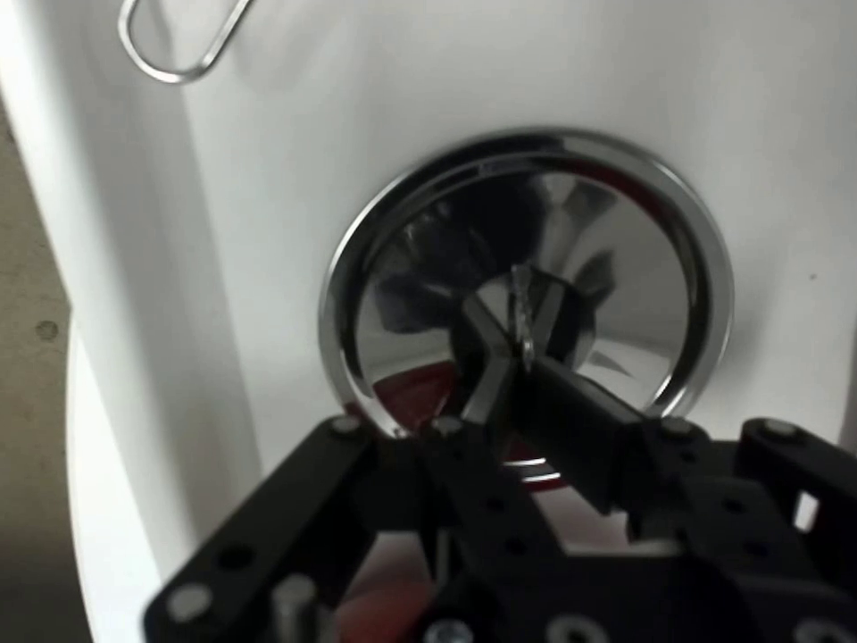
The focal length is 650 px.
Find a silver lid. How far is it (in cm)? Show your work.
Position in the image: (557, 204)
Edge pixels: (323, 295), (727, 262)
Apparent size = sqrt((727 - 323)^2 + (295 - 262)^2) = 405 px
Real size: about 9.9 cm
Distance from the camera = focal length * real size / apparent size = 650 * 9.9 / 405 = 15.9 cm
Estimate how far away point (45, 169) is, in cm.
12.9
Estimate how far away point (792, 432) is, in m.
0.124
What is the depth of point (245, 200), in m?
0.159
